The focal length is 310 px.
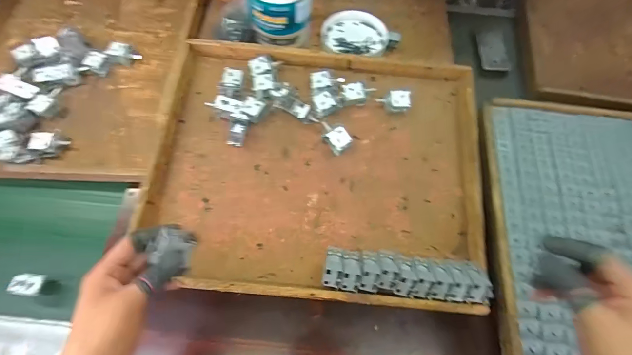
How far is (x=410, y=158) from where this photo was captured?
501mm

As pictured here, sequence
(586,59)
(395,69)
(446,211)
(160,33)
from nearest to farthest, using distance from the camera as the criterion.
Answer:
(446,211)
(395,69)
(160,33)
(586,59)

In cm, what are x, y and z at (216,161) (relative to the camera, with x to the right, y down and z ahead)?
(-15.9, -2.6, 48.7)

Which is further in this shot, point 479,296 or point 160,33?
point 160,33

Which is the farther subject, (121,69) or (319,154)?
(121,69)

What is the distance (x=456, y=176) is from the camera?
49.8 cm

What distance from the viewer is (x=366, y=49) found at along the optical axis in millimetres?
593

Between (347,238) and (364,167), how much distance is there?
0.383ft

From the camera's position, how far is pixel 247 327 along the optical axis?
0.453 meters

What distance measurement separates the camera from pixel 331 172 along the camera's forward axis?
1.615 feet

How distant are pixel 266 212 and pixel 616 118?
24.94 inches

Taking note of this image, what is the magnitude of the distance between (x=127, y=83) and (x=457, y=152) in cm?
59.7

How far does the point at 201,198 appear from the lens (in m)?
0.466

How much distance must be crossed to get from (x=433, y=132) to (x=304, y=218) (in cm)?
26.1

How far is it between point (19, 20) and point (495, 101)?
906 millimetres

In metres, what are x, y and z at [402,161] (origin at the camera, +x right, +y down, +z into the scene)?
(0.141, -0.027, 0.499)

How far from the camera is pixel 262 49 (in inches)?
20.61

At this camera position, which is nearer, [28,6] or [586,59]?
[28,6]

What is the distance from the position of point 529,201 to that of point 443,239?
0.157 metres

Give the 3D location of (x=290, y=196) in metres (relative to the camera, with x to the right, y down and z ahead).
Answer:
(-0.040, 0.030, 0.478)

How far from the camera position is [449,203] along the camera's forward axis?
1.572 feet

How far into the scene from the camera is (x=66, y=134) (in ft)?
1.663

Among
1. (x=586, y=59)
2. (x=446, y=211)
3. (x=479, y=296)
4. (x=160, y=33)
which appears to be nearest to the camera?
(x=479, y=296)
